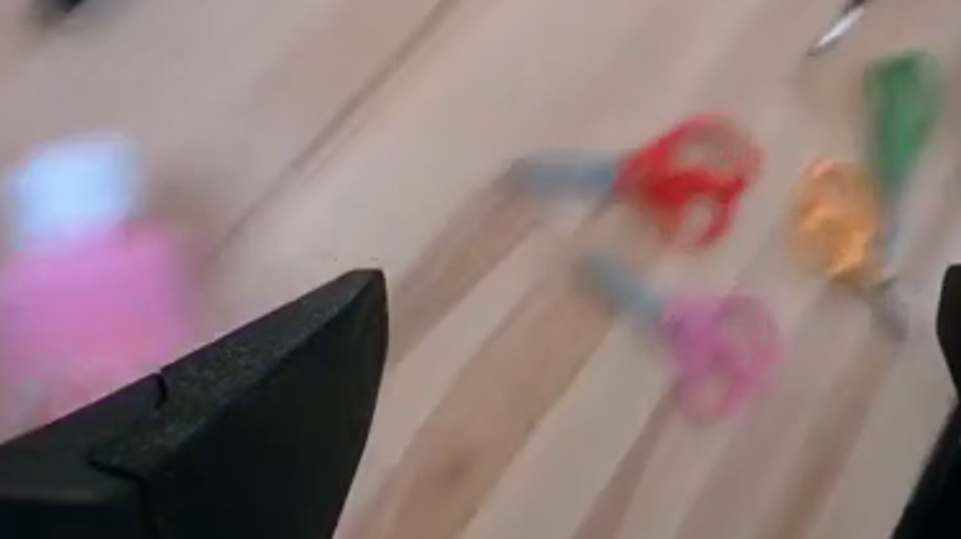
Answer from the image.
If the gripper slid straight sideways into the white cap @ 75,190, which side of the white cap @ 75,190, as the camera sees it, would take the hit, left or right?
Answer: right
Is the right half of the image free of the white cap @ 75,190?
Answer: yes
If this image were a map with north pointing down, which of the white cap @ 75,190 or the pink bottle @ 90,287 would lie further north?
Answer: the pink bottle
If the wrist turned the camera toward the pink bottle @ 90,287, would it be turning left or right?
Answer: left
